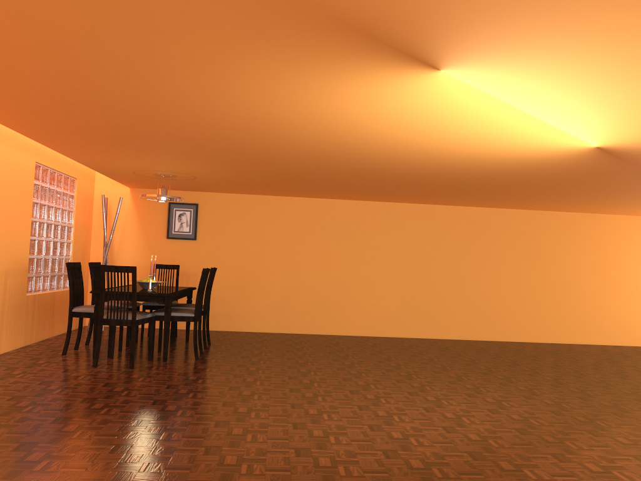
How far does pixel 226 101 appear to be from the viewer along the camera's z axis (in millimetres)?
2912

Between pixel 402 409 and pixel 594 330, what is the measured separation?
16.0 feet

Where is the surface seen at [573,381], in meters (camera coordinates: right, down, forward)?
(2.12, 1.18, 4.66)

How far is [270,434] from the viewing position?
286cm

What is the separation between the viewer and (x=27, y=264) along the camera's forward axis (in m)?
5.10

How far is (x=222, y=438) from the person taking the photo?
9.04 ft

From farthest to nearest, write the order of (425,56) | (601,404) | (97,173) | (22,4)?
(97,173) > (601,404) > (425,56) > (22,4)

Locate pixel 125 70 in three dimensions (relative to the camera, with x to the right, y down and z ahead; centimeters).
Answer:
(-87, -76, 249)

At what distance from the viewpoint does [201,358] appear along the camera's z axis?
493cm

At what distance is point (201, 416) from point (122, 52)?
1956mm

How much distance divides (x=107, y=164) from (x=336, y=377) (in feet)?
9.38

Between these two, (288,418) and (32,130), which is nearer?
(288,418)

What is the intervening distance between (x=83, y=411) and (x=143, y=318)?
145cm

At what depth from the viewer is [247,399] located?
3.56 meters

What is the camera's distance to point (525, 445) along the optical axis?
2.87m

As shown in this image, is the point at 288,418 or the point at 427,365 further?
the point at 427,365

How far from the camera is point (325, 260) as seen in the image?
23.0 feet

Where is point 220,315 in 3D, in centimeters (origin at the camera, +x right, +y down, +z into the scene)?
(-124, 93, 689)

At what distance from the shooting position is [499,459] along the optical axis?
2.64 m

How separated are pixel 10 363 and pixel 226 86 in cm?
309

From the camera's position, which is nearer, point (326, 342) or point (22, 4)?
point (22, 4)

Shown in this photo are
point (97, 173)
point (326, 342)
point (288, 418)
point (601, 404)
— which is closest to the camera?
point (288, 418)

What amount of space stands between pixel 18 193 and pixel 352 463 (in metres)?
3.93
